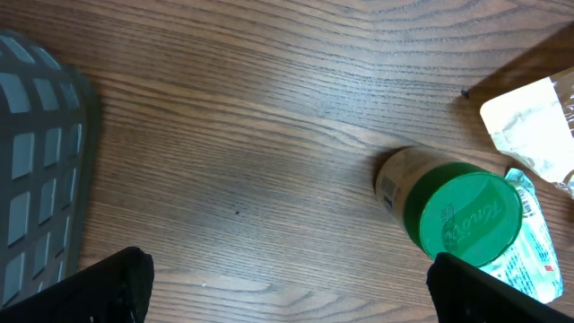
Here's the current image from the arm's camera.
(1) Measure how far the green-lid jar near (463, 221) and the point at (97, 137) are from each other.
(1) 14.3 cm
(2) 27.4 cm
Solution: 2
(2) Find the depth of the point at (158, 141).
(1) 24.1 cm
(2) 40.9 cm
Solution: 1
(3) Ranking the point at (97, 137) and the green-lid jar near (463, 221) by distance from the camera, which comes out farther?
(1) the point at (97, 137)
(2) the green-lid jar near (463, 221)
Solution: 1
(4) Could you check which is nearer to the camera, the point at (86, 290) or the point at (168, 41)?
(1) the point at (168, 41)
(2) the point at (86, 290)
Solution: 2
